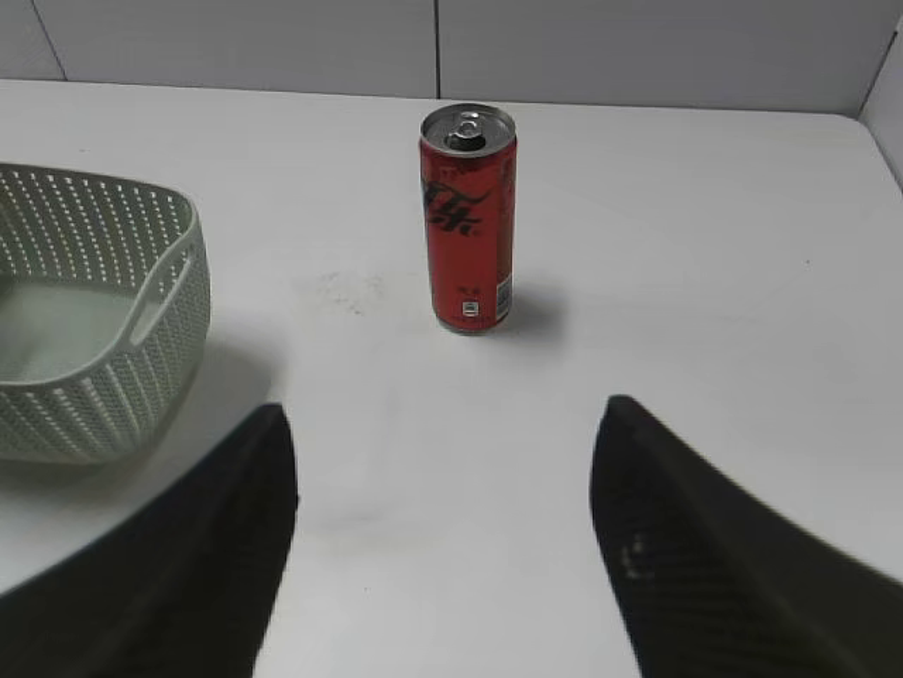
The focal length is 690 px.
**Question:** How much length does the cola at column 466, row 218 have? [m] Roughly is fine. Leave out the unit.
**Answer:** 0.15

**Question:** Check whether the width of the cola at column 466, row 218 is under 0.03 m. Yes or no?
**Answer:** no

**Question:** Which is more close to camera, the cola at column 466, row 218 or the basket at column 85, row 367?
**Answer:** basket

